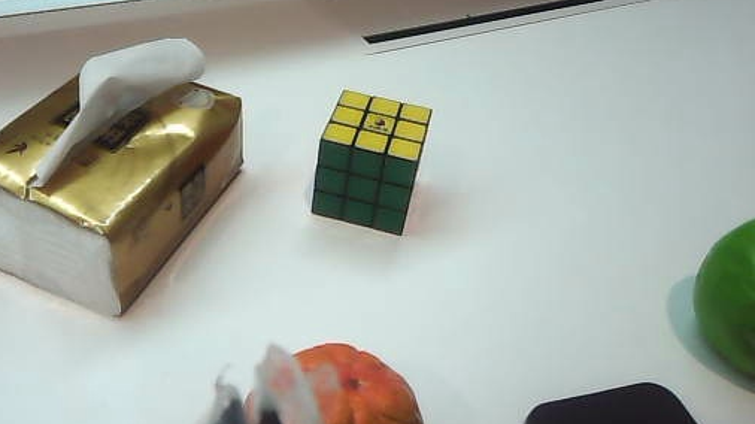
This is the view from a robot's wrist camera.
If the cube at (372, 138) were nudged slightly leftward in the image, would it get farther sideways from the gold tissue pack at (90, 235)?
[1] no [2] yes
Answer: [1]
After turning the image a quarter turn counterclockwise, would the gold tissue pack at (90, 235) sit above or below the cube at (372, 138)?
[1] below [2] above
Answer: [1]
